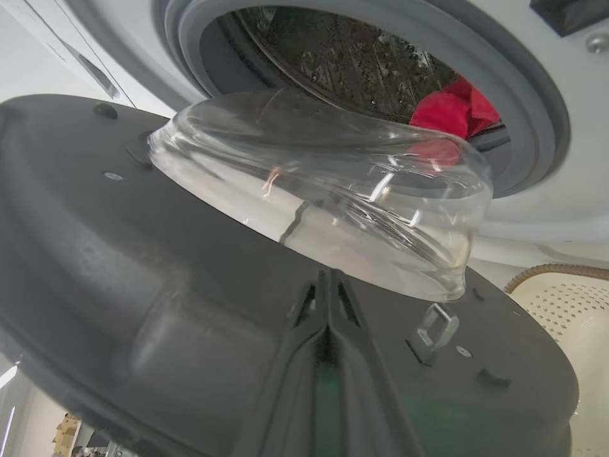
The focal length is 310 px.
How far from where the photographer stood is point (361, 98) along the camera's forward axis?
397 millimetres

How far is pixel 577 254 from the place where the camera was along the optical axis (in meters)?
0.35

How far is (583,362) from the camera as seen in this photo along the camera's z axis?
1.219 feet

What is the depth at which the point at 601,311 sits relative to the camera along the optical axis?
362 millimetres

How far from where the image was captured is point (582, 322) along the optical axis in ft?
1.21

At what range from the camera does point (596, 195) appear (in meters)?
0.24

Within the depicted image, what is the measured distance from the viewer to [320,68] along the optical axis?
0.37 m

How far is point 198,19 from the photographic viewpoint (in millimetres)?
224
